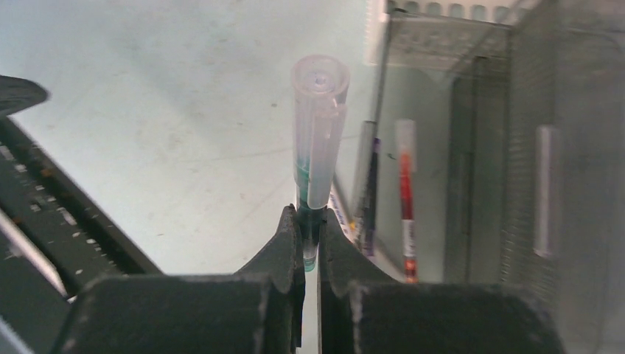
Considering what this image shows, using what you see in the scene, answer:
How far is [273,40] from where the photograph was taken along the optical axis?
340mm

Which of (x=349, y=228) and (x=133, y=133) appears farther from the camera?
(x=133, y=133)

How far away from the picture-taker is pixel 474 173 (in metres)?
0.267

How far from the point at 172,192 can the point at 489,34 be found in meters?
0.325

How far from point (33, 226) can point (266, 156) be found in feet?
0.845

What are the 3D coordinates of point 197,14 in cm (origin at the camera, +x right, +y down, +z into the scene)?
(-12.8, -17.7, 34.4)

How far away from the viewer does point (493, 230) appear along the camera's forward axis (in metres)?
0.231

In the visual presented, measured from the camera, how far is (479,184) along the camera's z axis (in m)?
0.261

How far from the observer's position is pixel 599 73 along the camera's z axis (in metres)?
0.237

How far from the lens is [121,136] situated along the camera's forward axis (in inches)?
13.31

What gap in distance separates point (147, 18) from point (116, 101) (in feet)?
0.321

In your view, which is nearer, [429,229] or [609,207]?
[609,207]

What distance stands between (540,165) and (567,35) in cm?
8.2

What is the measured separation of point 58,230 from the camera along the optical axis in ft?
1.086

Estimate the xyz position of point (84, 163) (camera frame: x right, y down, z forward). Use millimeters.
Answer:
(-248, -15, 338)

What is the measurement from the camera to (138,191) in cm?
33.4

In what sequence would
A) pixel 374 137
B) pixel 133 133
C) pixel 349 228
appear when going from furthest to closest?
1. pixel 133 133
2. pixel 349 228
3. pixel 374 137

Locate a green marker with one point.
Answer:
(318, 133)
